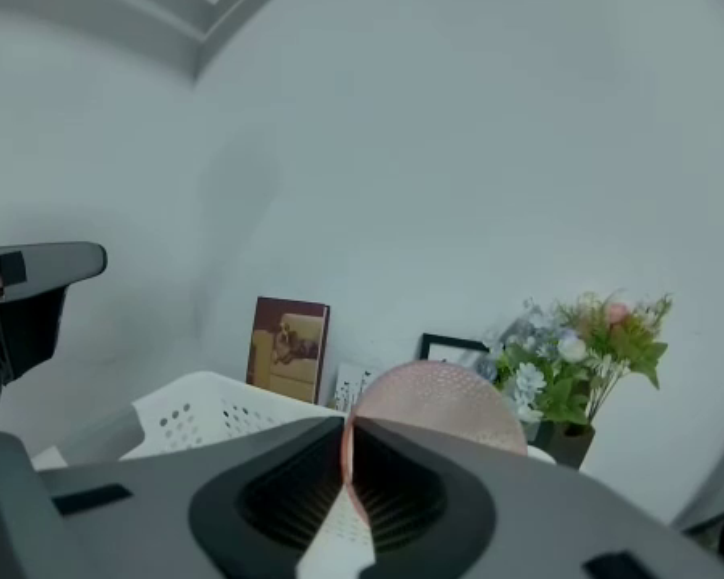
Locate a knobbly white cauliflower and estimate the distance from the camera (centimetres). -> I don't see the knobbly white cauliflower anywhere in the frame.
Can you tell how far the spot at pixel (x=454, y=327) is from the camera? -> 41.1 centimetres
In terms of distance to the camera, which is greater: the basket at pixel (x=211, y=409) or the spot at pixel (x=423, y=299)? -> the spot at pixel (x=423, y=299)
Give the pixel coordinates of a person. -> This photo doesn't show any person.
